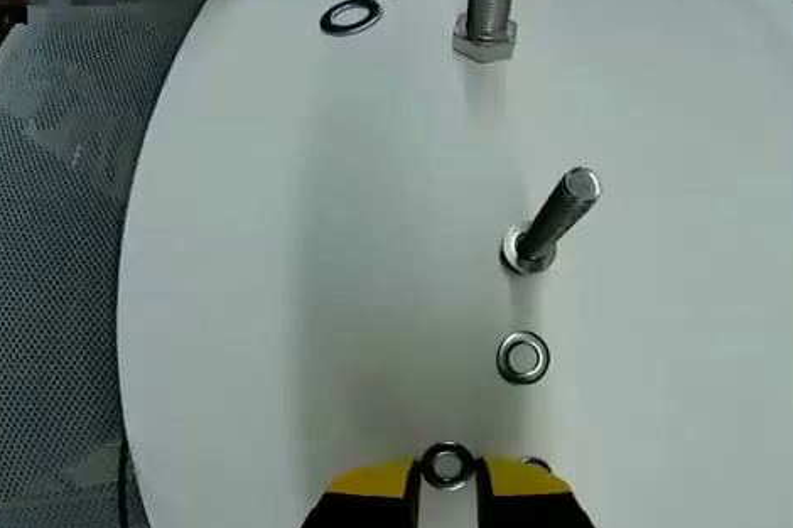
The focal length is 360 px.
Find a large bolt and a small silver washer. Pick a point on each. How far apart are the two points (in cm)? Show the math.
Large bolt: at (486, 31), depth ≈ 12.5 cm
Small silver washer: at (523, 339), depth ≈ 12.6 cm
Gap in the image plane ≈ 13.6 cm
Depth gap = 12.6 − 12.5 = 0.1 cm
Distance = √(gap in the image plane² + depth gap²) = √(13.6² + 0.1²) = 13.6 cm
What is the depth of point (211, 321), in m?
0.13
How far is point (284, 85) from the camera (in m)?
0.14
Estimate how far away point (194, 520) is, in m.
0.12
